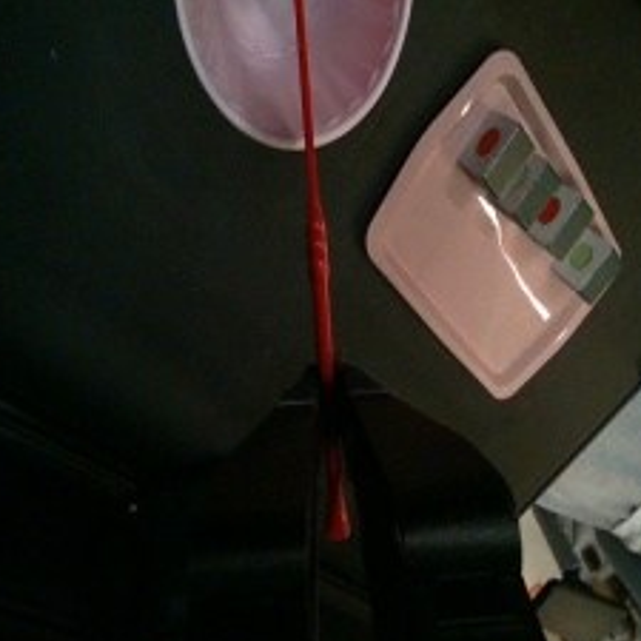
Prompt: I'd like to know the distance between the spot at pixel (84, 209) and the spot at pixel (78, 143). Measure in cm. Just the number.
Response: 3.3

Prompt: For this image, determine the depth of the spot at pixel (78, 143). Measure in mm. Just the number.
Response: 284

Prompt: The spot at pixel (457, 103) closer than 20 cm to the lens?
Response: no

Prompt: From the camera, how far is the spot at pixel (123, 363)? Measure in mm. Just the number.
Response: 352

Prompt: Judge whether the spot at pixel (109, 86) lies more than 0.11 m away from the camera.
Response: yes

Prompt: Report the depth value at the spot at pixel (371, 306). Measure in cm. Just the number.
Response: 37.6

